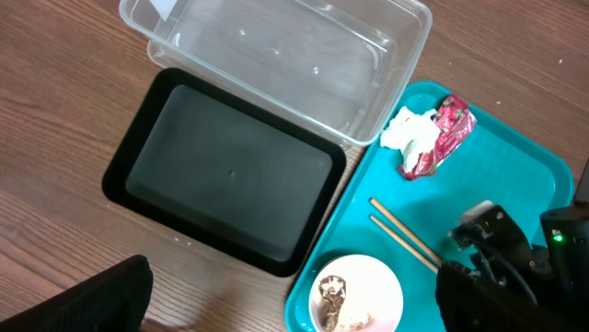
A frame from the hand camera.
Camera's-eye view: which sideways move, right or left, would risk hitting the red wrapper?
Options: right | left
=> right
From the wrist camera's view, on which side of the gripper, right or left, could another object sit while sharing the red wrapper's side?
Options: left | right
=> right
